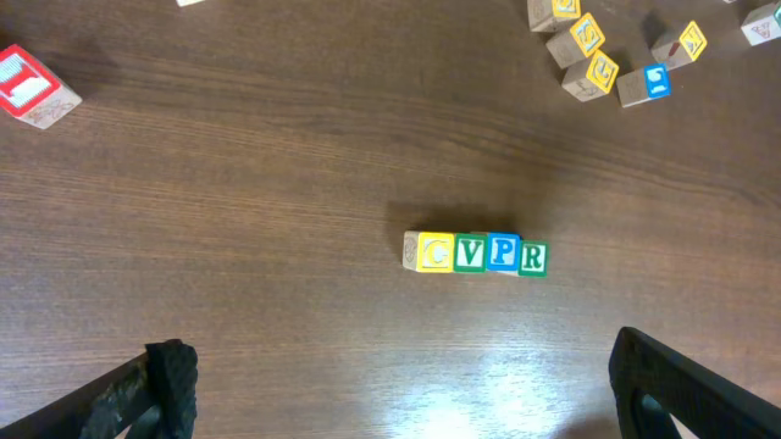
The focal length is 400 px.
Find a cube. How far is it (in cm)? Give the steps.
Location: (590, 78)
Edge pixels: (577, 63), (607, 93)
Size in the image = sqrt((607 - 577)^2 + (93 - 63)^2) = 42 px
Actual size ≈ 3.8 cm
Depth = focal length * actual size / size in the image = 400 * 3.8 / 42 = 36.2 cm
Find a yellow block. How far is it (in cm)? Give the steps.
Location: (435, 243)
Edge pixels: (435, 272), (437, 233)
Size in the image = sqrt((437 - 435)^2 + (272 - 233)^2) = 39 px
Actual size ≈ 3.0 cm
Depth = focal length * actual size / size in the image = 400 * 3.0 / 39 = 30.8 cm
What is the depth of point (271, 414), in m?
0.291
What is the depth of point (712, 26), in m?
0.453
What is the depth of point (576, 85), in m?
0.368
